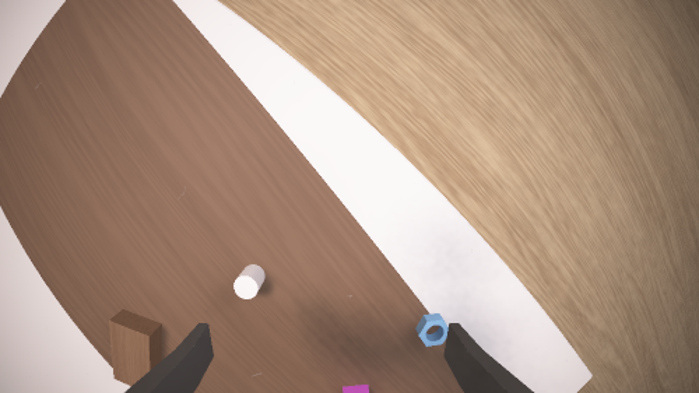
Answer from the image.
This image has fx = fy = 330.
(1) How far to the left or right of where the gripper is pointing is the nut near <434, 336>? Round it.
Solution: About 10 centimeters to the right.
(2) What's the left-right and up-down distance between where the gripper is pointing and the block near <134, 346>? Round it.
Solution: Approximately 18 centimeters to the left and 9 centimeters down.
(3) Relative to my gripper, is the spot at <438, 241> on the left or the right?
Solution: I'd say right.
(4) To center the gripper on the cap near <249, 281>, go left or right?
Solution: I'm going with left.
